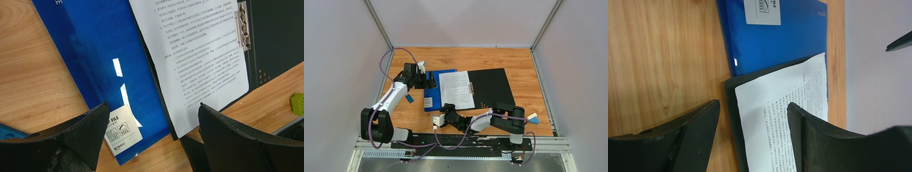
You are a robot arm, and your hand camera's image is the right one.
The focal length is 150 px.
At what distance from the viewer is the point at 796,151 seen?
0.108 m

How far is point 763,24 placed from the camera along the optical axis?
191mm

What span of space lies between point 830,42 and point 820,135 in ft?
1.411

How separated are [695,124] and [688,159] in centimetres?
2.0

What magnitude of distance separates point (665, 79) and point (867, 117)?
2.179 feet

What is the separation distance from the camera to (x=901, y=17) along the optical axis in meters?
0.474

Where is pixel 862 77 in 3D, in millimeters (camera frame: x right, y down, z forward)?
(383, -29, 558)

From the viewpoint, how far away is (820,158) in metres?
0.067

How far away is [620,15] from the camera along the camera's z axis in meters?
0.099

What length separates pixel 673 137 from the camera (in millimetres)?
72

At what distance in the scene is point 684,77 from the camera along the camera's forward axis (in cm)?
13.0

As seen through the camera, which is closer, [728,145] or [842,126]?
[728,145]

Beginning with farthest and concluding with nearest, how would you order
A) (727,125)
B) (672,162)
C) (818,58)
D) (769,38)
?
(818,58), (769,38), (727,125), (672,162)

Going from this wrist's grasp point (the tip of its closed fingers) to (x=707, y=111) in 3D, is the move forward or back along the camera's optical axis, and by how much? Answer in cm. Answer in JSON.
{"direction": "back", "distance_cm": 3.3}

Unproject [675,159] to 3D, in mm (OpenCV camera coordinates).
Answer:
(-40, 36, 73)

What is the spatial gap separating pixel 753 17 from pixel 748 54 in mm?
43

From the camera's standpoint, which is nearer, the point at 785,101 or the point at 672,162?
the point at 672,162

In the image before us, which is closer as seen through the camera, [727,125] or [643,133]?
[643,133]

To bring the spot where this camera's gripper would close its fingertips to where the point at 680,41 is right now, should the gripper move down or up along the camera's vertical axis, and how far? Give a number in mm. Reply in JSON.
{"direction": "up", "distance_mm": 54}

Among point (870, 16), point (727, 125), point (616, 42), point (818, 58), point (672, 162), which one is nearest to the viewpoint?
point (672, 162)

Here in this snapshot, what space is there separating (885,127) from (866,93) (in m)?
0.133

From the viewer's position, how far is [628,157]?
51 mm

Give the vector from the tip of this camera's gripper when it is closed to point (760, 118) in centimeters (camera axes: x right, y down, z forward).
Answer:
(0.8, 2.3, 4.2)

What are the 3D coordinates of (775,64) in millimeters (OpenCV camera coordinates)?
(23, -29, 216)

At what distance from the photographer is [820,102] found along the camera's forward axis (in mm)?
362

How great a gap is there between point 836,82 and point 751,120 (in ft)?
1.313

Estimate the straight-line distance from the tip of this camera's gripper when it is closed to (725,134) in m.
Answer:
0.047
